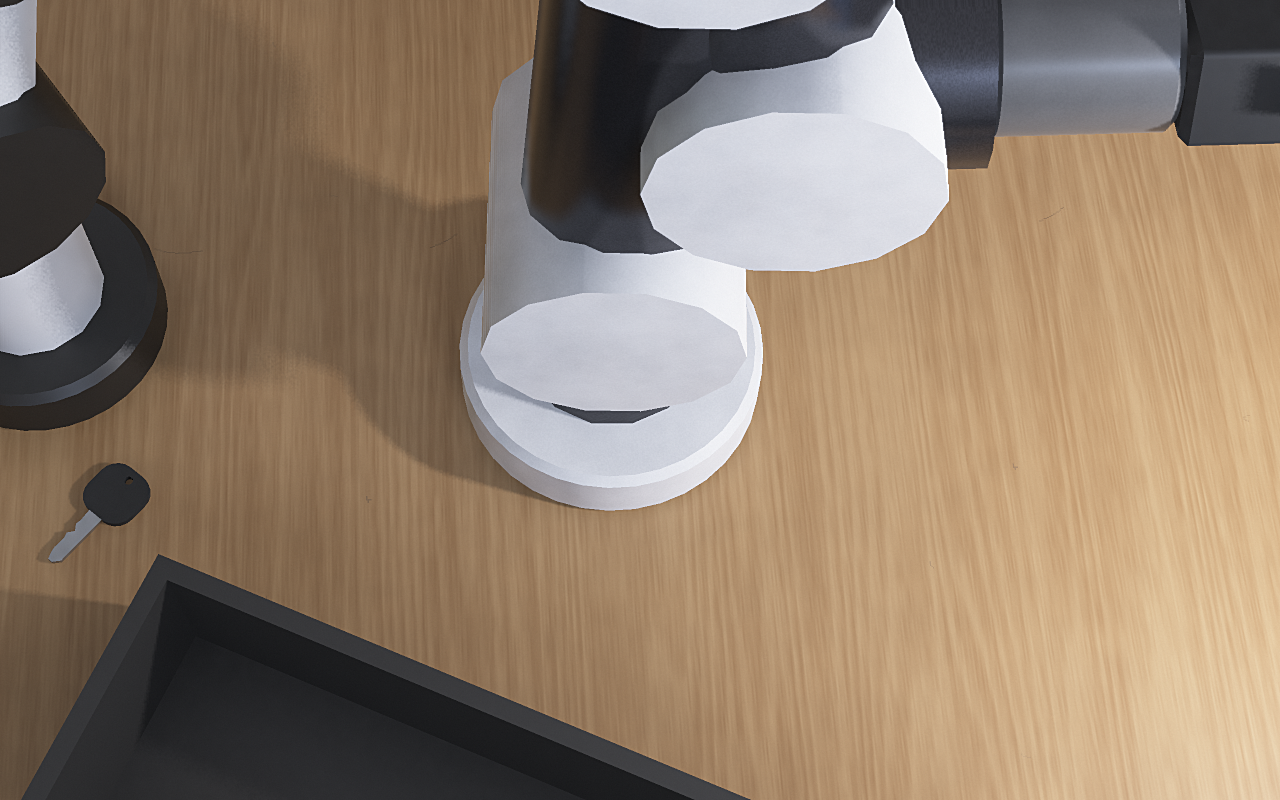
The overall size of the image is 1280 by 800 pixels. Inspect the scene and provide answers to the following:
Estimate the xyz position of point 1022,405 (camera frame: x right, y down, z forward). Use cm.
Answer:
(18.5, 0.3, 98.8)

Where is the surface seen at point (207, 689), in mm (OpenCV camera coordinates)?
(-193, 129, 913)

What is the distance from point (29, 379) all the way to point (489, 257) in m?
0.244

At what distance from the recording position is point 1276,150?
1056 millimetres

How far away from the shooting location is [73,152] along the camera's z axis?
0.818 meters

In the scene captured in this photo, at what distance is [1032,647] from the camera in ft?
3.069

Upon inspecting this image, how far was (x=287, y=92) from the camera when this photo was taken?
1053 millimetres

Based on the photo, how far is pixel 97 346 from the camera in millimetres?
949

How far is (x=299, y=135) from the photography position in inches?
41.03

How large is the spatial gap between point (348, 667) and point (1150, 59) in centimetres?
40.8

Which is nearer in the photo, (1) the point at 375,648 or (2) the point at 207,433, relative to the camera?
(1) the point at 375,648

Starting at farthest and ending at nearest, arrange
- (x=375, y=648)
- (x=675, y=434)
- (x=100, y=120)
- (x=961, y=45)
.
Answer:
(x=100, y=120) > (x=675, y=434) > (x=375, y=648) > (x=961, y=45)

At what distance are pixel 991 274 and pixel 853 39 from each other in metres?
0.353

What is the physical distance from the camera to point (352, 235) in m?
1.018

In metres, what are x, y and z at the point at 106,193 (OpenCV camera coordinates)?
(-0.267, -0.103, 1.024)

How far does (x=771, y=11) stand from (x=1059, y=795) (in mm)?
431

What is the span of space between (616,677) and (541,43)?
0.320m

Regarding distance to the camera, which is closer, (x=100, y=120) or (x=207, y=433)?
(x=207, y=433)

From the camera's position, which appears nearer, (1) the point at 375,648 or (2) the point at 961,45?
(2) the point at 961,45

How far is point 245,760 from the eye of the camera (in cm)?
89.9

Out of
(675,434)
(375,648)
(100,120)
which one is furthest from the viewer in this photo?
(100,120)

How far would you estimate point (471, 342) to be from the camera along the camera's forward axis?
955 millimetres

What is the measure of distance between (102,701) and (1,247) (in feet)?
0.623
